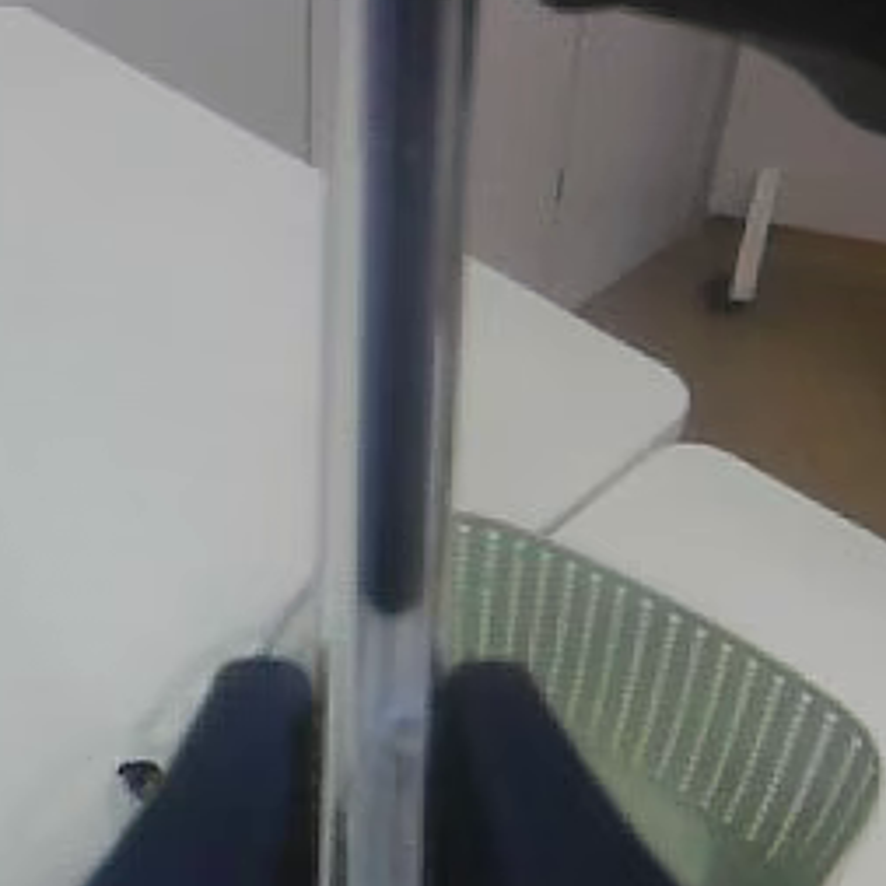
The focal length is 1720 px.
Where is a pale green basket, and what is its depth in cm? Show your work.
Position in the image: (740, 775)
Opposite edges: (487, 519), (831, 868)
Size in the image = √((831 - 487)² + (868 - 519)²) = 490 px
Real size ≈ 18.1 cm
Depth = focal length · real size / size in the image = 1720 · 18.1 / 490 = 63.5 cm
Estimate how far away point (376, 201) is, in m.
0.10
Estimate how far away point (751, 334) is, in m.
2.14
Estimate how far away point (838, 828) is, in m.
0.61
